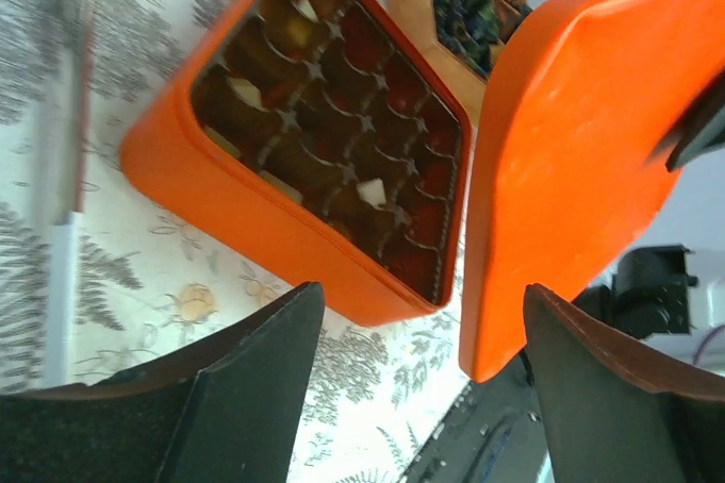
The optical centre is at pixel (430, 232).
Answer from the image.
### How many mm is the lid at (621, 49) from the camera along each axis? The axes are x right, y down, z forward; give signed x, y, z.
[58, -55, 137]

